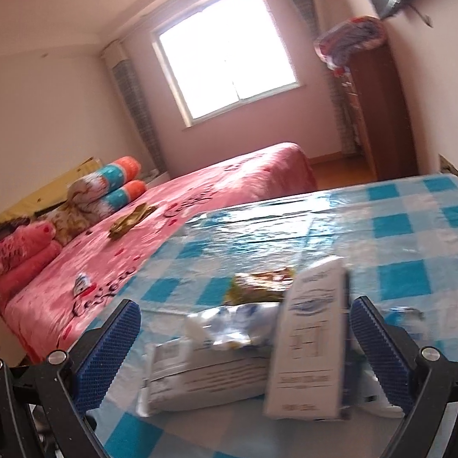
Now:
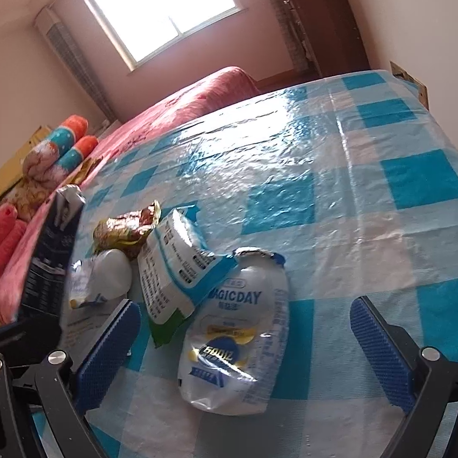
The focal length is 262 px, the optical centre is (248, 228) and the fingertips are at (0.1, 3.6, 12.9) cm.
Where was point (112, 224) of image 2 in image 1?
[254, 280]
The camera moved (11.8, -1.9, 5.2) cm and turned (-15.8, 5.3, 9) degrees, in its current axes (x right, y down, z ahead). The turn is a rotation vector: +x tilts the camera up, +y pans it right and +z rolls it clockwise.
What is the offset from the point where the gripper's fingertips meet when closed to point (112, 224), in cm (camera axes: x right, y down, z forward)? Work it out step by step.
Same point in image 1: (254, 280)
Lens distortion: too large to triangulate
Estimated depth ≈ 23.3 cm
Right of the camera ≈ -13.4 cm
Down from the camera ≈ -0.3 cm
Offset = (right, down, depth) - fingertips = (-13.4, -0.3, 23.3) - (0.1, 3.6, 12.9) = (-13.5, -3.9, 10.4) cm
If I closed now, would that point be between the fingertips? no
